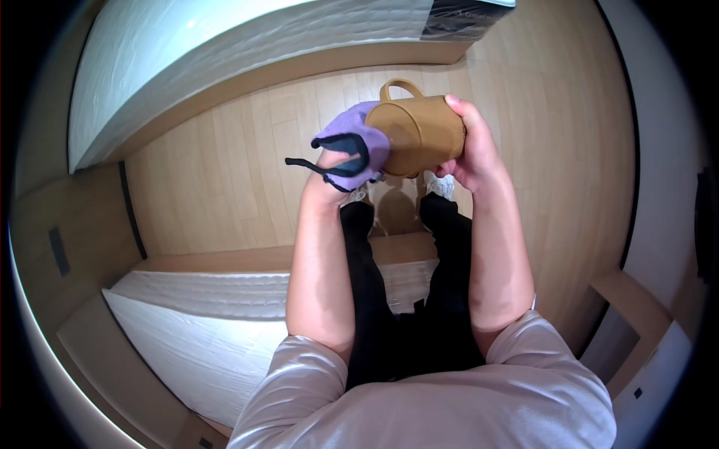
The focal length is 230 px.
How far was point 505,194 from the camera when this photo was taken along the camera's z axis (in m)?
0.241

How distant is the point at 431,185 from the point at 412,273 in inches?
13.02

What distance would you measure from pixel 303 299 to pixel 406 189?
654mm

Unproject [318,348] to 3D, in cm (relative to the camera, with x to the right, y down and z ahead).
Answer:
(-6.2, 17.4, 29.0)

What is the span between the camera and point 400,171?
0.227 metres

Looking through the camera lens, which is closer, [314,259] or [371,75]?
[314,259]

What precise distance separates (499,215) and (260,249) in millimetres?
968

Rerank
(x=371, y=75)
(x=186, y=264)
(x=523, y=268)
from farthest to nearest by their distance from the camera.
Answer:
(x=186, y=264), (x=371, y=75), (x=523, y=268)

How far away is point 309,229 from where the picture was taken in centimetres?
29.2

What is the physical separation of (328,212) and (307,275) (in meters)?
0.090

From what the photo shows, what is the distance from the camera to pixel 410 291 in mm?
521

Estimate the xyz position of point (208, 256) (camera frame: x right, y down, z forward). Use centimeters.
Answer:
(-84.7, 17.2, 105.6)

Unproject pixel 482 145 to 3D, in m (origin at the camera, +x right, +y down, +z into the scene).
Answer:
(0.133, -0.089, 0.220)

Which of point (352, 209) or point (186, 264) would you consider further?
point (186, 264)

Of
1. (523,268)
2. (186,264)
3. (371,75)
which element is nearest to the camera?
(523,268)

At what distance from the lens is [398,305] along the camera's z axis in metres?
0.477

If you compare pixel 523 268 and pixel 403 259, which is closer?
pixel 523 268

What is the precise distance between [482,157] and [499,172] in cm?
3.0

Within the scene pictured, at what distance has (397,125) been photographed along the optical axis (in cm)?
20.6

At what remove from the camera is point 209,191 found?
0.915 m

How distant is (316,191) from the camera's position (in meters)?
0.281

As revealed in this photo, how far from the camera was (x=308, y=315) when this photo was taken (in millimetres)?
300

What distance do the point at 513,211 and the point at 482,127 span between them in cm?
11.2
